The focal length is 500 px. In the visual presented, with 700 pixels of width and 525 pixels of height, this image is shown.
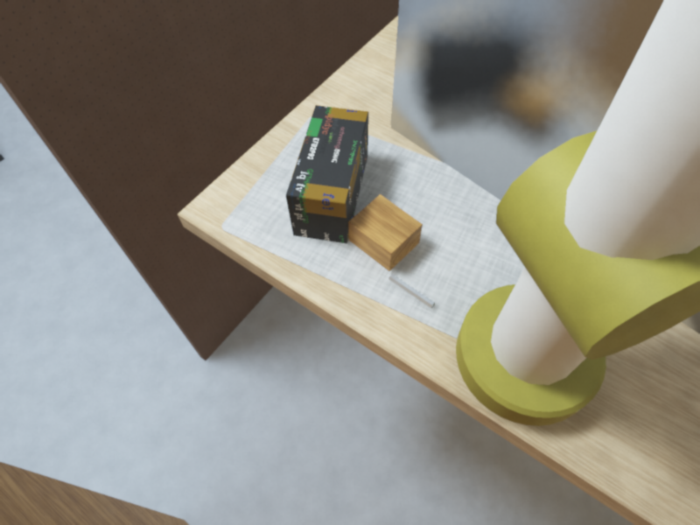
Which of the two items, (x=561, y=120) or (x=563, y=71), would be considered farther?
(x=561, y=120)

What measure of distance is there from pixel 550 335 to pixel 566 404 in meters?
0.10

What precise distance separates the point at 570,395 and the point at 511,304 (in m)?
0.11

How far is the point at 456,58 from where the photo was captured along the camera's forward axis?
50.6 cm

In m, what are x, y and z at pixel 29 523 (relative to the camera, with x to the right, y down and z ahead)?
(-0.300, 0.244, 0.472)

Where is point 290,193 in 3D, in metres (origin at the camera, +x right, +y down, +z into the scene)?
(-0.060, -0.069, 0.508)

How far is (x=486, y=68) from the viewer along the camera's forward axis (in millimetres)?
487

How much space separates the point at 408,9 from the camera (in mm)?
511

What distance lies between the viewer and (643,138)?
21.7cm

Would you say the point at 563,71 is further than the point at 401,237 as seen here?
No

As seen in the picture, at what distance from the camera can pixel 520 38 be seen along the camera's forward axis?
440 mm

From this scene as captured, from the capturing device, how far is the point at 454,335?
50.2cm

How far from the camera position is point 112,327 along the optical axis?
4.662ft

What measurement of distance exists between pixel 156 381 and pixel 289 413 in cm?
36.9

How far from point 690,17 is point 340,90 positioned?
1.824ft

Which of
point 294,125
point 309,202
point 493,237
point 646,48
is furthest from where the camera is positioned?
point 294,125

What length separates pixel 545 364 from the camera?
39.9 centimetres

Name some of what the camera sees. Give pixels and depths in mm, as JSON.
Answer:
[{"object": "box", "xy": [328, 174], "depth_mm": 520}, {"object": "block", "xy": [384, 232], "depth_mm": 525}]
